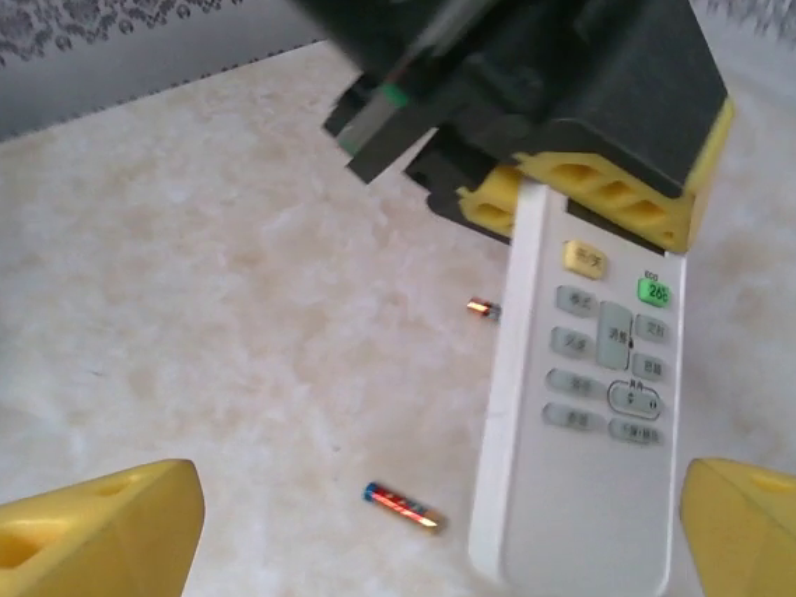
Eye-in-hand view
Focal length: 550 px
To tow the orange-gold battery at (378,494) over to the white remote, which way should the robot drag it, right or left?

Right

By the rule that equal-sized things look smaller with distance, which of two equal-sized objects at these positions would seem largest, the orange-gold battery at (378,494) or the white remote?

The white remote

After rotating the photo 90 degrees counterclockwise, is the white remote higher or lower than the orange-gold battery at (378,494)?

Higher

